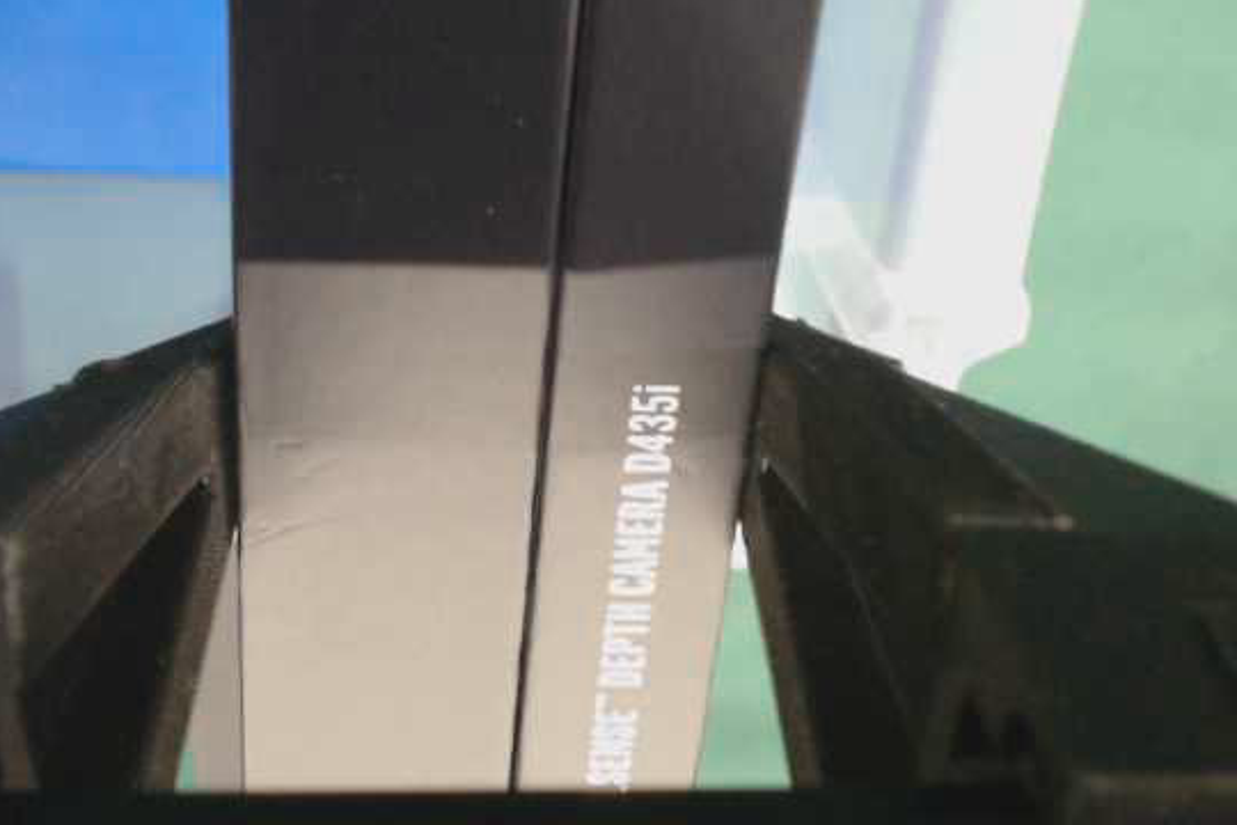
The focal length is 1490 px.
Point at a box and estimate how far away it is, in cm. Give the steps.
Position in the image: (528, 138)
Opposite edges: (234, 257), (777, 257)
Span in pixels = 777 − 234 = 543 px
Real span ≈ 4.7 cm
Distance from the camera = focal length × real span ÷ span in pixels = 1490 × 4.7 ÷ 543 = 12.9 cm
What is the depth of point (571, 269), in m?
0.128
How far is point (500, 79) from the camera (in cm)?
12.1
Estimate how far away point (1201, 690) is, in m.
0.078
